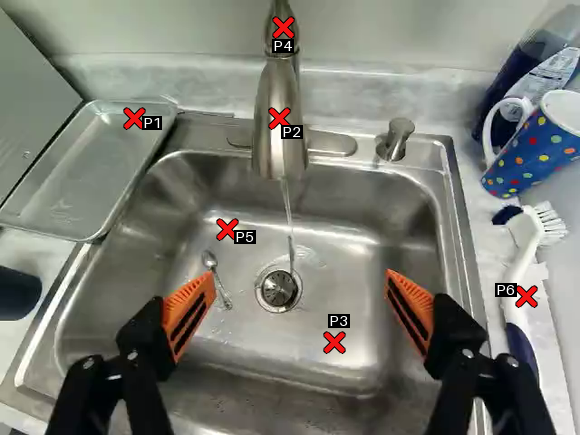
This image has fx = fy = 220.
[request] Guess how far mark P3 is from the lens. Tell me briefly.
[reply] Roughly 17.6 in.
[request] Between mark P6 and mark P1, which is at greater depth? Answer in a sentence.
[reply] Mark P1 is the farther one.
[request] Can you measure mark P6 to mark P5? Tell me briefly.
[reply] 22.0 in
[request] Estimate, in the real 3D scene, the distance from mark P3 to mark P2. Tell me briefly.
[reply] About 17.2 in.
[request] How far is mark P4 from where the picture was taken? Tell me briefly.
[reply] About 9.8 in from the camera.
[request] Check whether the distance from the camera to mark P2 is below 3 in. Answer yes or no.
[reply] No
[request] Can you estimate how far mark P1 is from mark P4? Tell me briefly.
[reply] About 15.3 in.
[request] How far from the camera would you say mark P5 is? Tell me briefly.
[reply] 21.5 in from the camera.
